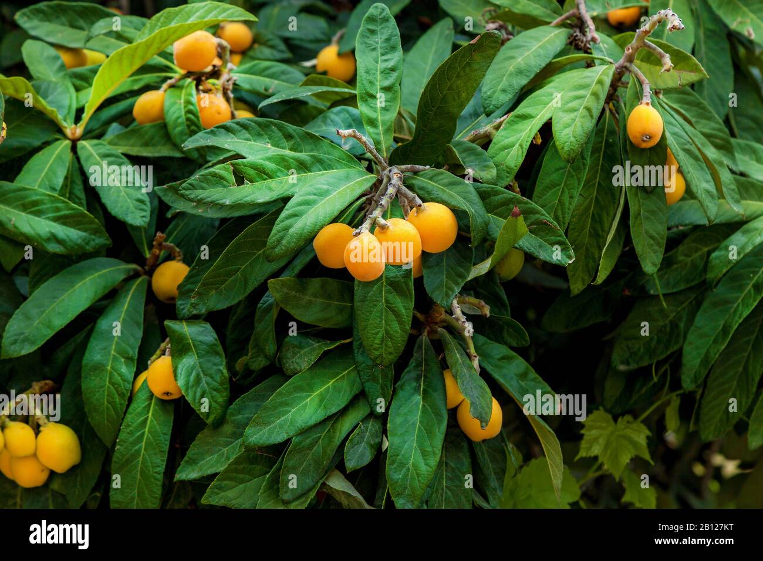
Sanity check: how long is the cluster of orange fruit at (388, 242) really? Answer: about 10.4 cm
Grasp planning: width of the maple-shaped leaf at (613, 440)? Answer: about 6.4 cm
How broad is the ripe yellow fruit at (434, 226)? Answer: about 3.7 cm
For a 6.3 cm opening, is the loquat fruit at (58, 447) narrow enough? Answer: yep
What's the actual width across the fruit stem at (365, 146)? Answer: about 0.6 cm
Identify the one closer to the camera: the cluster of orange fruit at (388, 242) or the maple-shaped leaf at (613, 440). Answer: the cluster of orange fruit
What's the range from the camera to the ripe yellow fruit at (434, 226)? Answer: about 80.4 cm
